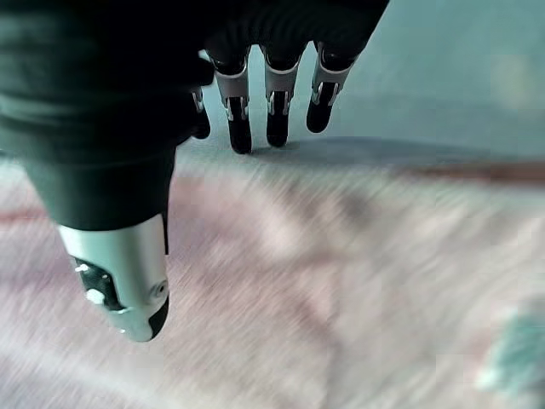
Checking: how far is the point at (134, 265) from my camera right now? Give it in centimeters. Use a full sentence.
The point at (134, 265) sits 6.4cm from the camera.
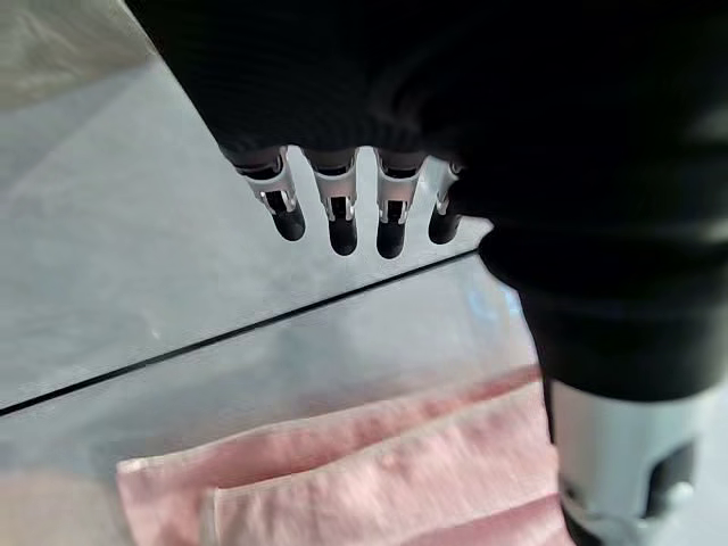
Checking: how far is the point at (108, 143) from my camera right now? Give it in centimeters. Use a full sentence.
The point at (108, 143) sits 26.4cm from the camera.
